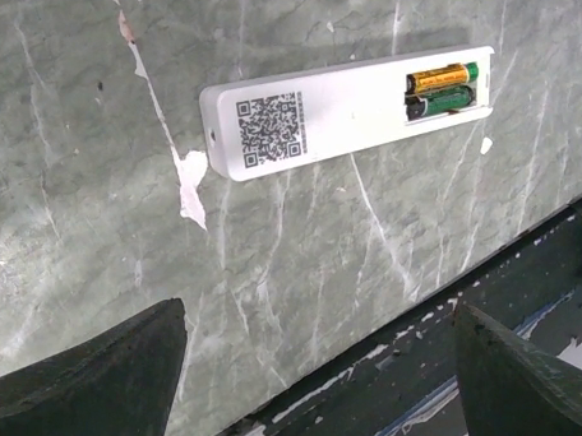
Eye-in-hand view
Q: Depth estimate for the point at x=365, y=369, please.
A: 12.2 inches
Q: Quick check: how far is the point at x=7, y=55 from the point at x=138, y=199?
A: 2.5 inches
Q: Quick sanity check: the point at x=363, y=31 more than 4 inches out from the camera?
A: Yep
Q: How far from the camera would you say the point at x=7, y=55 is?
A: 7.4 inches
